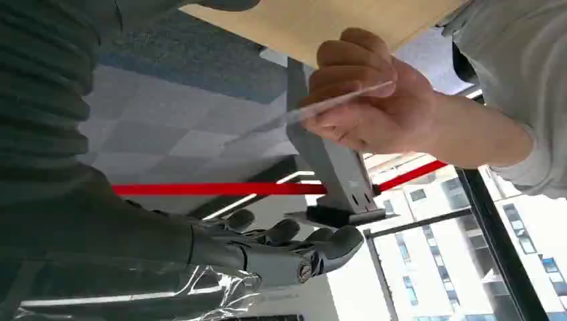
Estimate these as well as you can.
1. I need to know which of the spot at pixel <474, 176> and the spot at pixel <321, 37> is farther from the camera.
The spot at pixel <474, 176>.
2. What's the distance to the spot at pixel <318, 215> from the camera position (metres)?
1.27 m.
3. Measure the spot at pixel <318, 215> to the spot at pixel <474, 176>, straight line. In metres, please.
2.38 m.
